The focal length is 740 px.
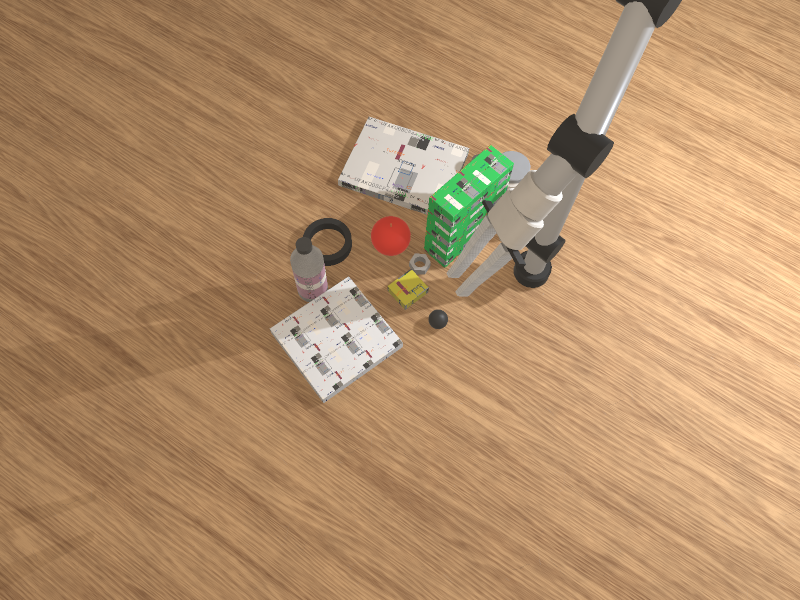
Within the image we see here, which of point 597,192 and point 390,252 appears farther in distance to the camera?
point 597,192

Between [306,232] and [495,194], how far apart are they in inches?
15.81

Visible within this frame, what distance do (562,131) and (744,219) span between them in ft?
2.874

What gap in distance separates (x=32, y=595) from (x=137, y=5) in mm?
1367

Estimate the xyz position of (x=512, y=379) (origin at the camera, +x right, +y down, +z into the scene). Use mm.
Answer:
(221, 156, 1446)

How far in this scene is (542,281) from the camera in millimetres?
1507

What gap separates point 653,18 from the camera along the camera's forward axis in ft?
2.896

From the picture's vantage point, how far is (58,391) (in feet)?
4.651

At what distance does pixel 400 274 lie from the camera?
1.537 m

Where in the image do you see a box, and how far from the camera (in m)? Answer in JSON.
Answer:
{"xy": [408, 289], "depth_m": 1.497}

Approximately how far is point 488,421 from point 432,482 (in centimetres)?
15.9

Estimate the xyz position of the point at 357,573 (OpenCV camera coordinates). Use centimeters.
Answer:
(-7.5, 48.0, 129.1)

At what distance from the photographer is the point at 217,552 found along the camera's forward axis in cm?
130.1

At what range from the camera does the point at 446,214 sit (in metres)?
1.370

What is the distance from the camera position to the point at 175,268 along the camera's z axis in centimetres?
153.2

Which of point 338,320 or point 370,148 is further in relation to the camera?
point 370,148

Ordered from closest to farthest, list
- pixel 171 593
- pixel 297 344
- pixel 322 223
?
pixel 171 593
pixel 297 344
pixel 322 223

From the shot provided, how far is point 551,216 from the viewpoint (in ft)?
4.305
